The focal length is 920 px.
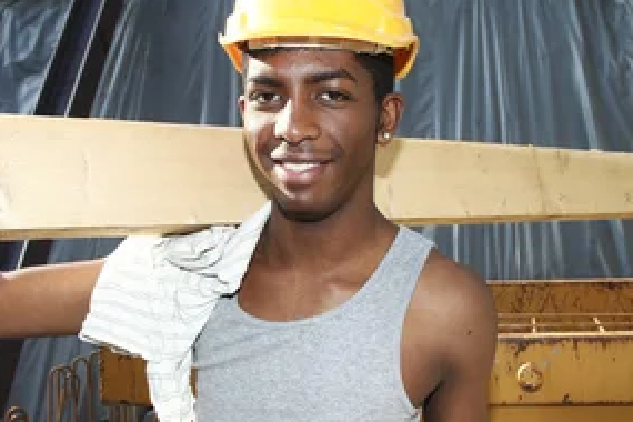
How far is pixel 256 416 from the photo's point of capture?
4.89 feet

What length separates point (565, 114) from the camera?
25.5 feet

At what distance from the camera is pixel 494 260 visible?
7.25 m

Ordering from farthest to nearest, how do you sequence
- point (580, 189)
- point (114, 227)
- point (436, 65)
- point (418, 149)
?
point (436, 65)
point (580, 189)
point (418, 149)
point (114, 227)

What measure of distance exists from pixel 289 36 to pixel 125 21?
295 inches

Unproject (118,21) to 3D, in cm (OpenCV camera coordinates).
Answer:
(-169, -163, 785)

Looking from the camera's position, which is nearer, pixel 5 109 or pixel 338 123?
pixel 338 123

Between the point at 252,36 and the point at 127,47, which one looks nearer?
the point at 252,36

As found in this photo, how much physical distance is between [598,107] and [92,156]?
694 cm

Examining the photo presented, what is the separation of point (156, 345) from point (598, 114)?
22.1 ft

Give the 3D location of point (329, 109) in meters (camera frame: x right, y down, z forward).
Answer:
(0.02, -0.16, 1.46)

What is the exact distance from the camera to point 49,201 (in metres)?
1.30

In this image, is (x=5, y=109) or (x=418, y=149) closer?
(x=418, y=149)

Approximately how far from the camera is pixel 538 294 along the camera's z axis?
5.17 meters

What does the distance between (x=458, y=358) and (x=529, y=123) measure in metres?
6.46

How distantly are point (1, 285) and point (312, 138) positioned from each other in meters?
0.62

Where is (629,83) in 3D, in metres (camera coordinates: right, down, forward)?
(2.63, -1.07, 7.81)

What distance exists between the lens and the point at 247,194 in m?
1.65

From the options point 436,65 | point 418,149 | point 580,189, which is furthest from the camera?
point 436,65

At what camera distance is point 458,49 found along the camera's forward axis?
317 inches

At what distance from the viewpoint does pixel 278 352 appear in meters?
1.50

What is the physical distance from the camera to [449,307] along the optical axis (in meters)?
1.55

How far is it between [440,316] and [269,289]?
0.97 ft
